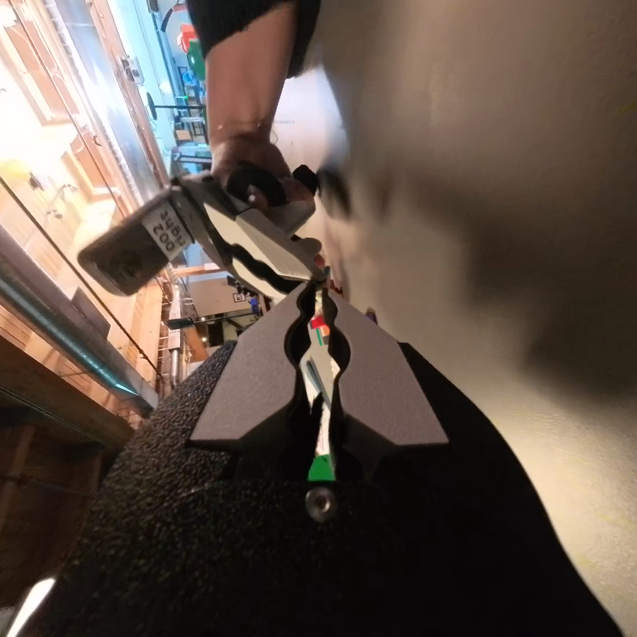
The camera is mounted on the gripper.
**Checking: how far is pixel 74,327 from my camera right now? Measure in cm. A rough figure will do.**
274

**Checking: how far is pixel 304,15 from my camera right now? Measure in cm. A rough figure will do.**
18

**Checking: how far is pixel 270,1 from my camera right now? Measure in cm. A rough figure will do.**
17

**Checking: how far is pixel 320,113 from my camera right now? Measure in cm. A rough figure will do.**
21

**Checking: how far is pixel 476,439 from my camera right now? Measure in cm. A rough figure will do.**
6

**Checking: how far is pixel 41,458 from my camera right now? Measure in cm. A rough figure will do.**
307

